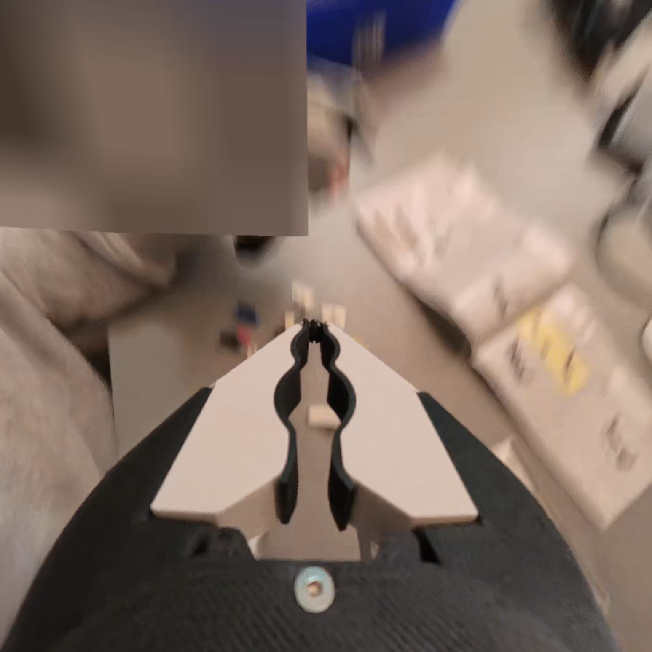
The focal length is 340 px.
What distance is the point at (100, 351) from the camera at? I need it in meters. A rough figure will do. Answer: 0.31 m
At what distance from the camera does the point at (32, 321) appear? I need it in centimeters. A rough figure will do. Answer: 27 cm
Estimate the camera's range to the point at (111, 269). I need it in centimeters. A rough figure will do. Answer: 28 cm
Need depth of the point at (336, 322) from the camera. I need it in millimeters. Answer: 322 mm
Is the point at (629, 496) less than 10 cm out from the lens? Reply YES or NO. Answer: NO
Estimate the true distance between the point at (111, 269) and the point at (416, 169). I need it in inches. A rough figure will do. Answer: 13 in
